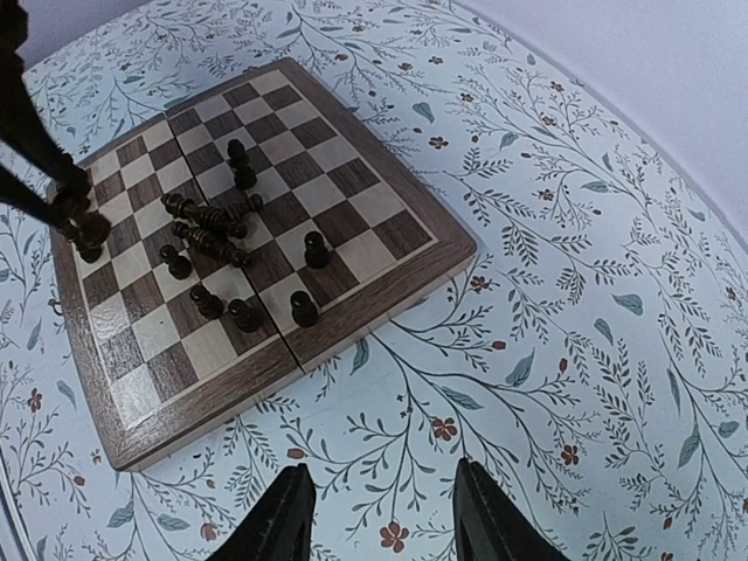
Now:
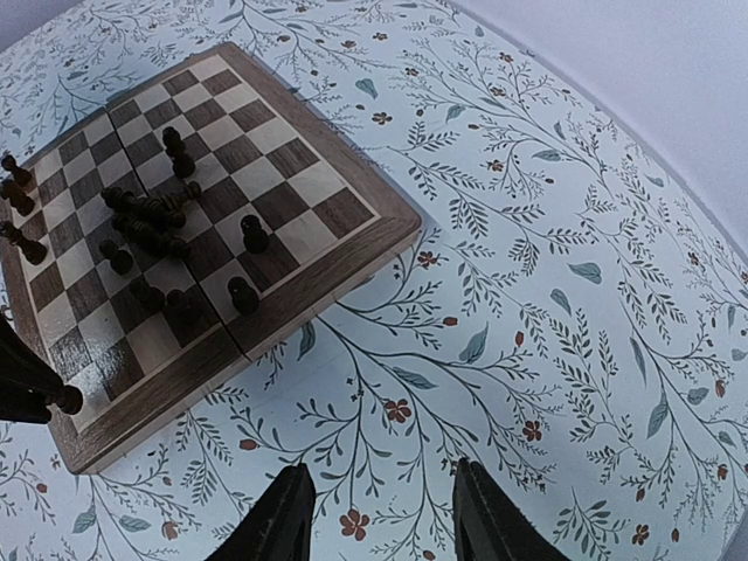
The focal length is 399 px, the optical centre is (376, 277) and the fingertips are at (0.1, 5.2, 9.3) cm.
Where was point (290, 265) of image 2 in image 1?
[349, 283]
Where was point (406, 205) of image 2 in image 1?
[462, 230]
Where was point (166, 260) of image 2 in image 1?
[226, 269]
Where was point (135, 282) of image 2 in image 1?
[194, 288]
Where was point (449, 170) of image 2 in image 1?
[502, 197]
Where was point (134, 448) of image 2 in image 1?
[180, 449]
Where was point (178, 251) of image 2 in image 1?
[238, 261]
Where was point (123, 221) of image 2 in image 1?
[183, 228]
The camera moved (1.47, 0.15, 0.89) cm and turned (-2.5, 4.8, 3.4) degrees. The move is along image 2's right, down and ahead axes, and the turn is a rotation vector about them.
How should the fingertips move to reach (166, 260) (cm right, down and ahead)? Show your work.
In image 1: (226, 269)
Lens distortion: too large to triangulate
Depth: about 23.6 cm
Right of the camera: about -13.7 cm
Down from the camera: about -1.1 cm
Offset = (right, down, depth) - fingertips = (-13.7, -1.1, 23.6) - (0.1, 5.2, 9.3) = (-13.8, -6.3, 14.3) cm
Would the fingertips close on that exact spot? no
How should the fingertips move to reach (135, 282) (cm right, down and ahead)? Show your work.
In image 1: (194, 288)
Lens distortion: too large to triangulate
Depth: about 21.1 cm
Right of the camera: about -14.5 cm
Down from the camera: about 0.3 cm
Offset = (right, down, depth) - fingertips = (-14.5, 0.3, 21.1) - (0.1, 5.2, 9.3) = (-14.6, -4.9, 11.8) cm
Would the fingertips close on that exact spot? no
